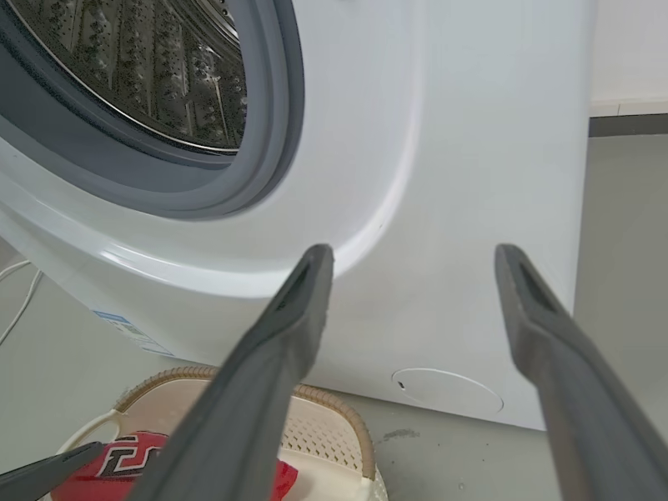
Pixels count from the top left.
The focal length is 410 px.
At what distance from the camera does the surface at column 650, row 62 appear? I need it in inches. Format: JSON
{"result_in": 23.3}
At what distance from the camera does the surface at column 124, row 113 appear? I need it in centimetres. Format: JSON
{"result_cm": 44.9}
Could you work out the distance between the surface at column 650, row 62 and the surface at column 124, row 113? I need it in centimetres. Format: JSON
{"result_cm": 77.1}
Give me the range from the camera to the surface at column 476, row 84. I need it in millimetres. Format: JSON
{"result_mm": 164}
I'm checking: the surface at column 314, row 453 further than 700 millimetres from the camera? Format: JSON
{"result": false}
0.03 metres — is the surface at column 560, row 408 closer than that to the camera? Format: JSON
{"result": false}
